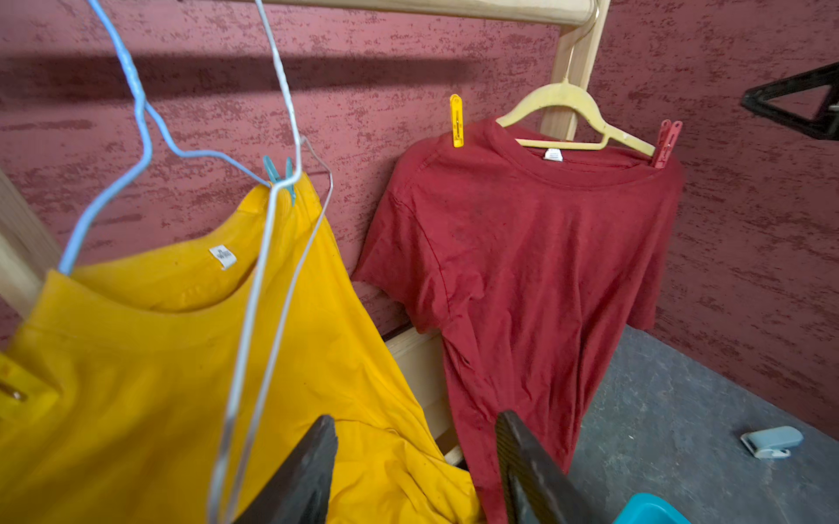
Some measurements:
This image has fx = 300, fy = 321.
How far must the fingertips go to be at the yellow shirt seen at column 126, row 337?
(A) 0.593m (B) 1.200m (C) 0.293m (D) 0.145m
D
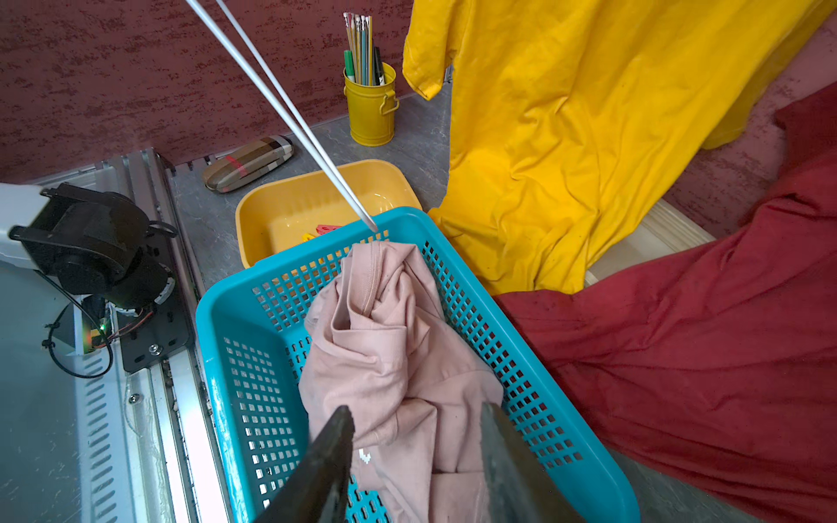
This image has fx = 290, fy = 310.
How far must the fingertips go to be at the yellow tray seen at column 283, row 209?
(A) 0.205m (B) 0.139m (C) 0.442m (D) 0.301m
C
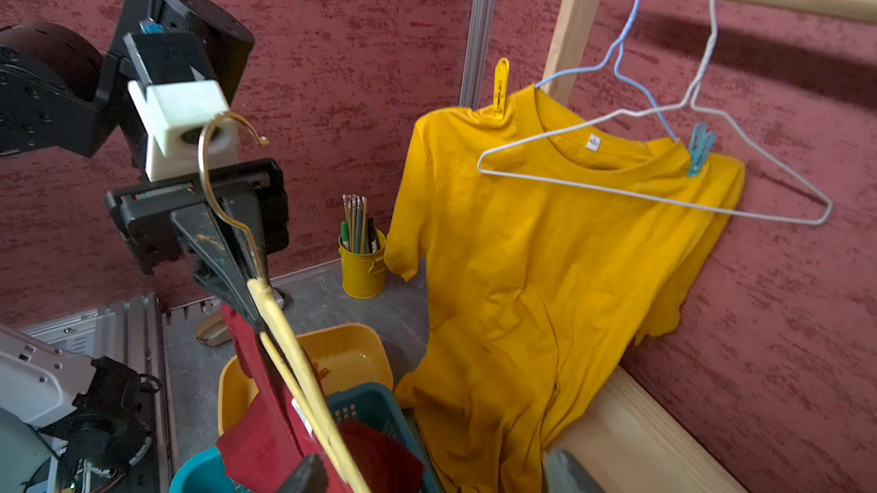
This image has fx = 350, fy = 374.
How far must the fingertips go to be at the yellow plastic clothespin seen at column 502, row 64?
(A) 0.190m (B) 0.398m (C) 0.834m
B
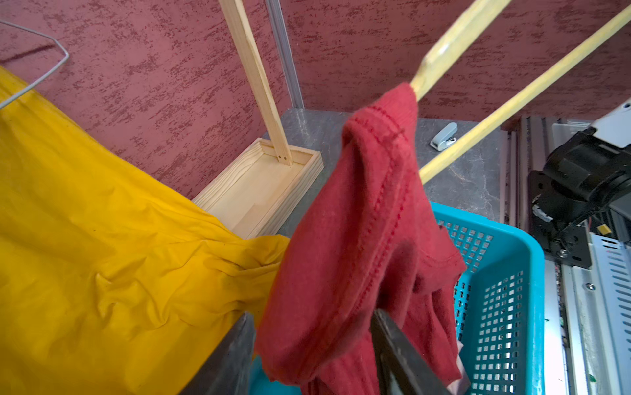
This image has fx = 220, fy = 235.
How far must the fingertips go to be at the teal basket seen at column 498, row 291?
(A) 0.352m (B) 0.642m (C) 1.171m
A
